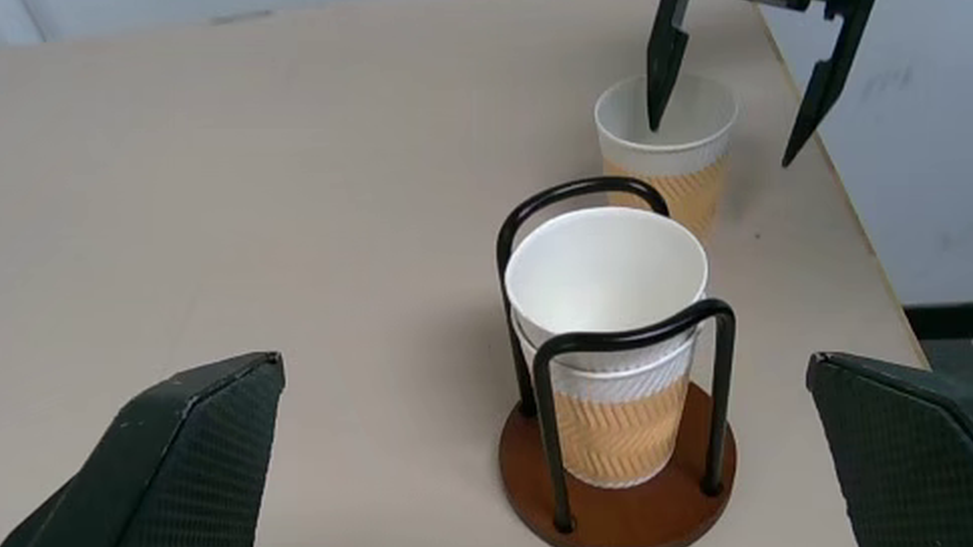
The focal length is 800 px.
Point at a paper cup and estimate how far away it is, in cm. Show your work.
Location: (680, 155)
Edge pixels: (600, 137), (724, 162)
Size in pixels = sqrt((724 - 600)^2 + (162 - 137)^2) = 126 px
Physical size ≈ 6.3 cm
Depth = focal length * physical size / size in pixels = 800 * 6.3 / 126 = 40.0 cm
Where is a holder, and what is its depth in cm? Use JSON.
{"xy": [656, 517], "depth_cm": 31.4}
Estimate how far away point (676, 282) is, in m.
0.289
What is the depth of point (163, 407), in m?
0.076
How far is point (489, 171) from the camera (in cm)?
50.1
